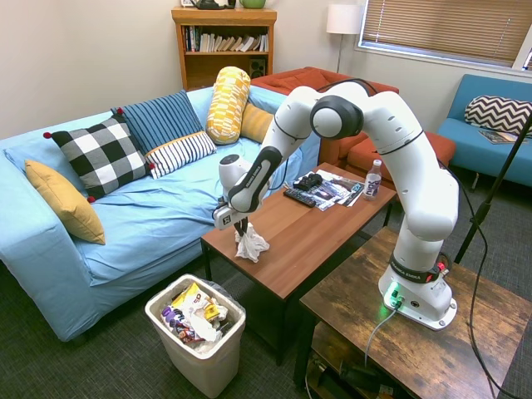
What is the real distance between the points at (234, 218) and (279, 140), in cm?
39.9
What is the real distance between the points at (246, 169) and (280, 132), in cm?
21.9
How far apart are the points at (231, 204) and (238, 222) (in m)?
0.11
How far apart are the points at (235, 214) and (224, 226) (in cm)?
5.9
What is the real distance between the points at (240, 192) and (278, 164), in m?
0.15
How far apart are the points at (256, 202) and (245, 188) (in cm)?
5.6
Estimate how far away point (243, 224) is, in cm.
124.6
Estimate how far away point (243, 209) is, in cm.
101.0
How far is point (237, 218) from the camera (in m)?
1.20
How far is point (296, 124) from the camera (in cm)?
85.9
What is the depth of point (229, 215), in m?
1.17
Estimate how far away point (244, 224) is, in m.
1.25
